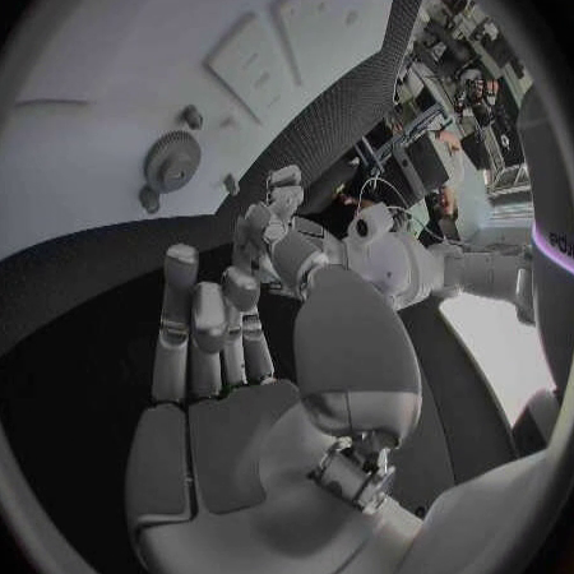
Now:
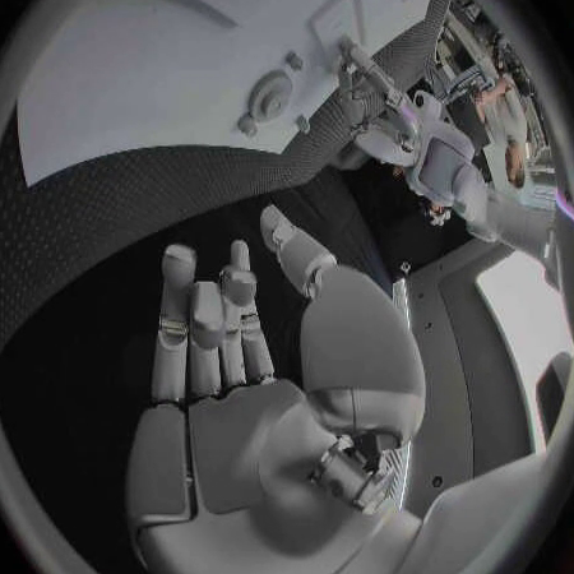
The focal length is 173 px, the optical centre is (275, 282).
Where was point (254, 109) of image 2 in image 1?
[151, 181]
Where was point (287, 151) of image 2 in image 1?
[219, 213]
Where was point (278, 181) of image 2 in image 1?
[221, 239]
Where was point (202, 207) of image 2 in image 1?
[126, 276]
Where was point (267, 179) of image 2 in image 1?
[204, 239]
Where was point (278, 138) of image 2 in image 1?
[205, 201]
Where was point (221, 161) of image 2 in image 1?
[134, 234]
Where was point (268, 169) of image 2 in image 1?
[202, 230]
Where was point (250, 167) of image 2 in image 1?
[177, 233]
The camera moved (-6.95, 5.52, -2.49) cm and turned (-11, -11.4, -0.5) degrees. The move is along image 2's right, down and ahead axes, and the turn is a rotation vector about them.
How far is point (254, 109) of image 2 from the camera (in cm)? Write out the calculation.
In image 1: (151, 181)
Lens distortion: too large to triangulate
Depth by eye ~ 16.0 cm
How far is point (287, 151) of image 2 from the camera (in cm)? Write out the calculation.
In image 1: (219, 213)
Lens distortion: too large to triangulate
Depth by eye ~ 35.2 cm
